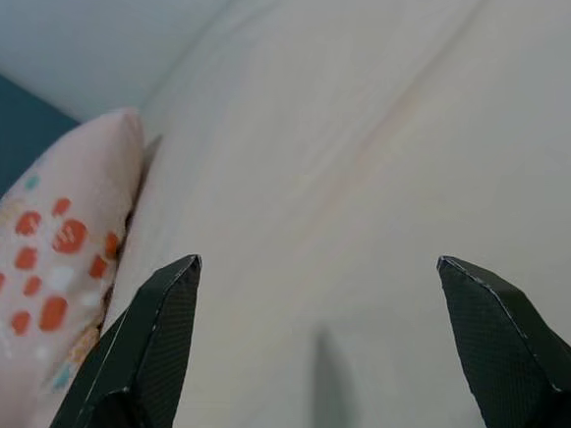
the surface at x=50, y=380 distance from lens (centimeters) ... 40
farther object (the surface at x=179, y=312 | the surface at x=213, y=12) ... surface at x=213, y=12
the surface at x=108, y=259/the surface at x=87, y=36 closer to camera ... surface at x=108, y=259
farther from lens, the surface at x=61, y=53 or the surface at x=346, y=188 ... surface at x=61, y=53
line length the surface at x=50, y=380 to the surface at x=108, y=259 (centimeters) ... 16
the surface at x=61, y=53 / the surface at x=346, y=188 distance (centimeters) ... 92
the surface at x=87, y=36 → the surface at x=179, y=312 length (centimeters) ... 98
